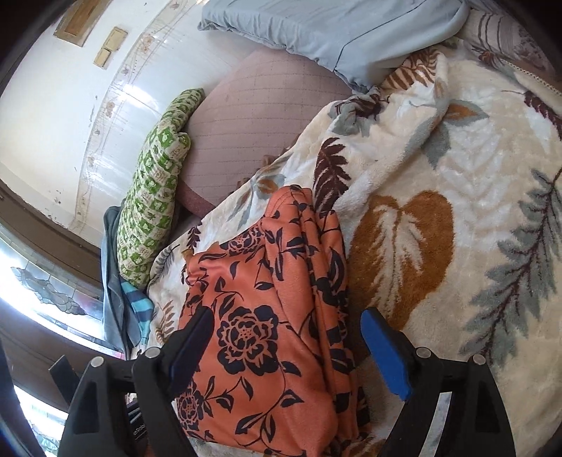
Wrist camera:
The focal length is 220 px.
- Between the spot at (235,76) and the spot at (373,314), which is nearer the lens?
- The spot at (373,314), I think.
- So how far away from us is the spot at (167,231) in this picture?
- I'd say 0.546 meters.
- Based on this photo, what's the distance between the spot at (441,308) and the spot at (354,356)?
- 0.077 meters or so.
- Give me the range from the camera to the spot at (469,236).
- Somewhere near 0.120 meters.
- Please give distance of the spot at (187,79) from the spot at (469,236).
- About 0.821 meters, straight-line.
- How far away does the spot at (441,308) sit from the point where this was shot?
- Approximately 0.112 meters.
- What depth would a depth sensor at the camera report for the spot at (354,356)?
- It's about 0.149 meters away.
